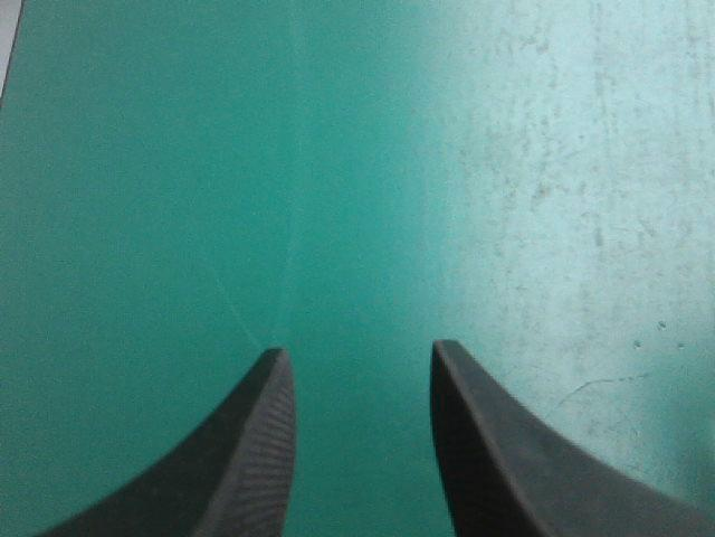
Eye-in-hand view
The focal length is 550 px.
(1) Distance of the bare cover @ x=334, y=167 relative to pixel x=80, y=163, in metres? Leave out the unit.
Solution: 0.15
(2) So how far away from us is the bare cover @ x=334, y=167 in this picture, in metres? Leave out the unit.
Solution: 0.29
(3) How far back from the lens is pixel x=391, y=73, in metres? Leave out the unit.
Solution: 0.30
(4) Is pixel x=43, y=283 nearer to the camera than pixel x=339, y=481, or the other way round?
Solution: pixel x=339, y=481
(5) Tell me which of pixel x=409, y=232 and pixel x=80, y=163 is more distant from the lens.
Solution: pixel x=80, y=163
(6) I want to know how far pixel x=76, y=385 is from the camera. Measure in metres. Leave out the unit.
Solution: 0.29
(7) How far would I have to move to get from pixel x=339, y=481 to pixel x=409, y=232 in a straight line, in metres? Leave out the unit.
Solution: 0.12
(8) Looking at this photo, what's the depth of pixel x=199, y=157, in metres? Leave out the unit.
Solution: 0.31
